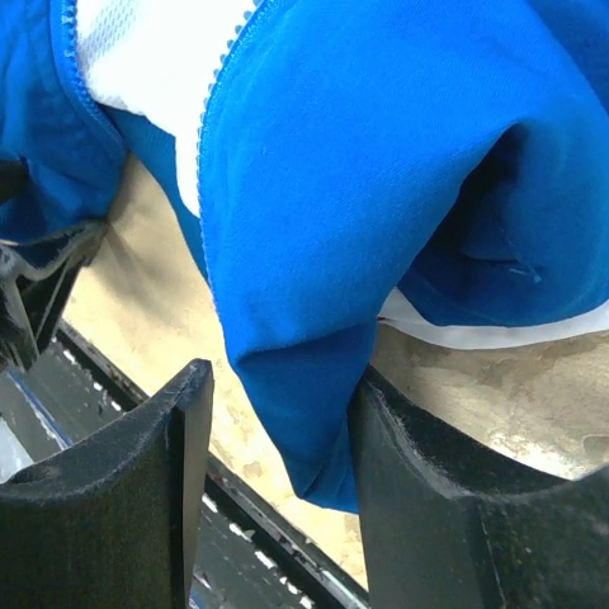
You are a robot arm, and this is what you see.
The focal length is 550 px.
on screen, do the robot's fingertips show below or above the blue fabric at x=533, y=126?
Below.
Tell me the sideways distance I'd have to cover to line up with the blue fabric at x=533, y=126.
Right by 0.041 meters.
